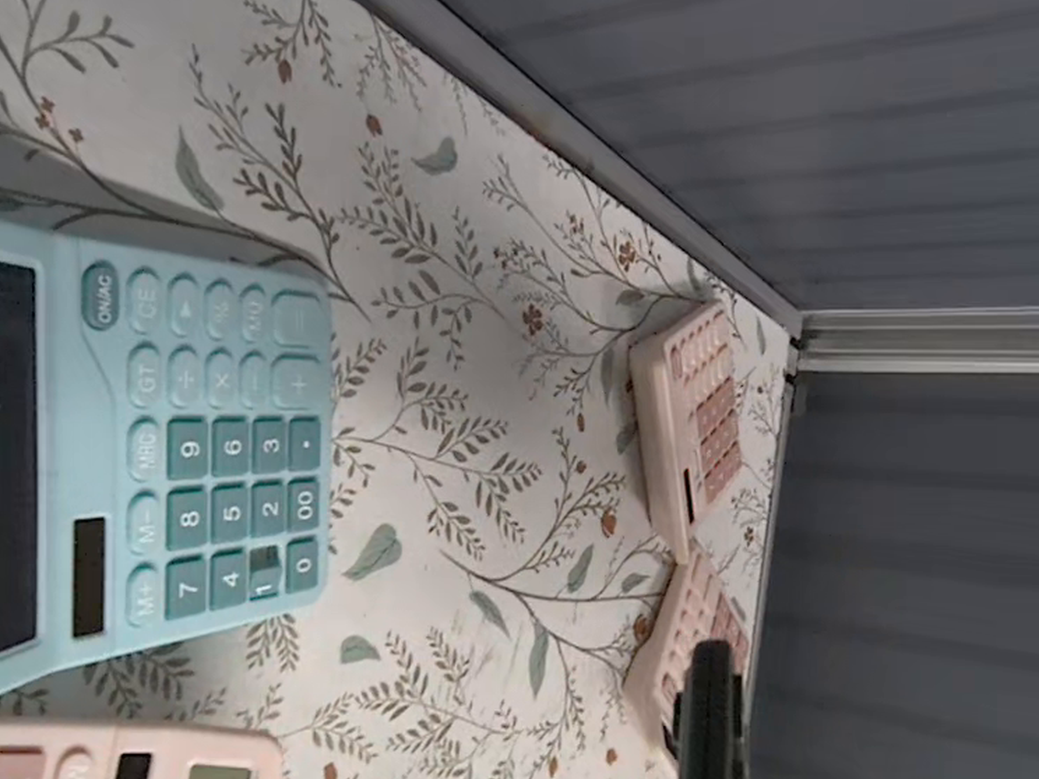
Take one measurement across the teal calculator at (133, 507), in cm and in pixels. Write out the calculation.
True size ≈ 11.8 cm
Edge pixels: (131, 651), (139, 247)
Size in the image = √((139 - 131)² + (651 - 247)²) = 404 px
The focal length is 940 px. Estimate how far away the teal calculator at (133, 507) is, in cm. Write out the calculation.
Distance = focal length × true size / size in the image = 940 × 11.8 / 404 = 27.5 cm
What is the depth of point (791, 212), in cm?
61.5
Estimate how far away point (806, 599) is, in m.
0.791
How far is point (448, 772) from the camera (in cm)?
45.0
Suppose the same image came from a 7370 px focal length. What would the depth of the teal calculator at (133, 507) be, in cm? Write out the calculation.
Distance = focal length × true size / size in the image = 7370 × 11.8 / 404 = 215.3 cm
